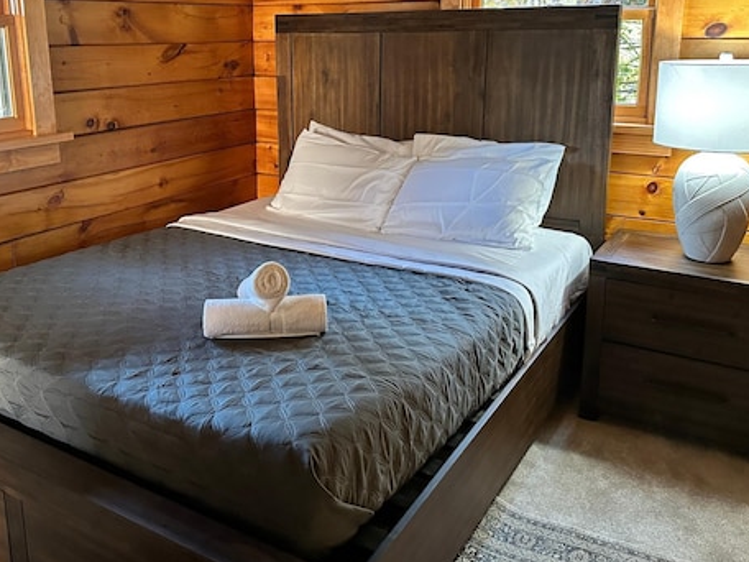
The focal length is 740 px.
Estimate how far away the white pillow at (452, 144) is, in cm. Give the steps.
Endpoints: (412, 140), (495, 143)
Physical size ≈ 35.6 cm
Apparent size = √((495 - 412)² + (143 - 140)²) = 83 px
Depth = focal length · physical size / apparent size = 740 · 35.6 / 83 = 317.4 cm
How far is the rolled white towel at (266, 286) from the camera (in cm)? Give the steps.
Endpoints: (275, 261), (256, 305)
Physical size ≈ 12.4 cm
Apparent size = √((275 - 256)² + (305 - 261)²) = 48 px
Depth = focal length · physical size / apparent size = 740 · 12.4 / 48 = 191.2 cm
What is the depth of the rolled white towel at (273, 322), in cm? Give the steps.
Endpoints: (201, 321), (328, 314)
Physical size ≈ 32.4 cm
Apparent size = √((328 - 201)² + (321 - 314)²) = 127 px
Depth = focal length · physical size / apparent size = 740 · 32.4 / 127 = 188.8 cm
